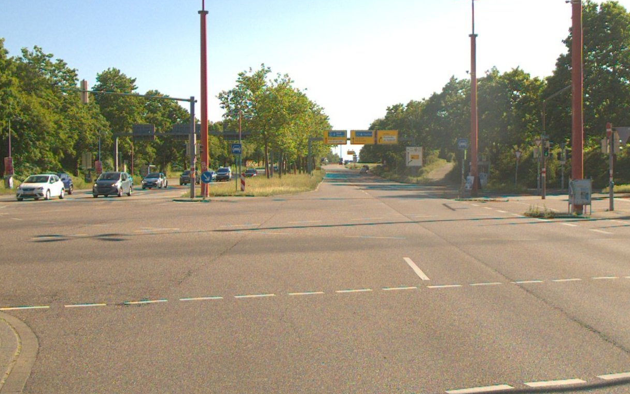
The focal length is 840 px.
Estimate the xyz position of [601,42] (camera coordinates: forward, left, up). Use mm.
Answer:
(65440, -22624, 11592)

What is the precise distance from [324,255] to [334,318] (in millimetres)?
6545

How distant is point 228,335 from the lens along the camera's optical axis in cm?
817

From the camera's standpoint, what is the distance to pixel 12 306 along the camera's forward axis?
1007cm

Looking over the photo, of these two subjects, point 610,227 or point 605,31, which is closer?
point 610,227

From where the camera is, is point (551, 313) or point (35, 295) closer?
point (551, 313)

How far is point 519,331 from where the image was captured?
329 inches

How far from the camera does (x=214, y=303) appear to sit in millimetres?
10161

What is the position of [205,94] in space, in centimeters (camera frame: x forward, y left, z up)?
(4786, 628, 558)

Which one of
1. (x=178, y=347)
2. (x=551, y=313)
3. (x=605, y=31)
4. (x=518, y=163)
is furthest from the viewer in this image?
(x=518, y=163)

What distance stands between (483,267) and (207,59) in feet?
118

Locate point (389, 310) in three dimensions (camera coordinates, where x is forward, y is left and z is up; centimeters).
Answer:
(967, -85, -124)

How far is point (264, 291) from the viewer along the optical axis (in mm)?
11168

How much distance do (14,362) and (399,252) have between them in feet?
32.8

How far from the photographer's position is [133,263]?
1408cm

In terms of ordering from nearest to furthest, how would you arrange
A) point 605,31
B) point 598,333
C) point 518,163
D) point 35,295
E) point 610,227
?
point 598,333, point 35,295, point 610,227, point 605,31, point 518,163

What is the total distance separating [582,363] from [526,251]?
9.69 m

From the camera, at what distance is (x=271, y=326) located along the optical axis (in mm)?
8790

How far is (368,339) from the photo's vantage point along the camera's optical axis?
26.6ft

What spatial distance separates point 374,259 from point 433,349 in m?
7.43

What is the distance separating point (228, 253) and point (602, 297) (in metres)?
7.56

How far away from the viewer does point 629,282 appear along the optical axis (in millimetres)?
12229

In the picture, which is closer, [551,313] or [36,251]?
[551,313]
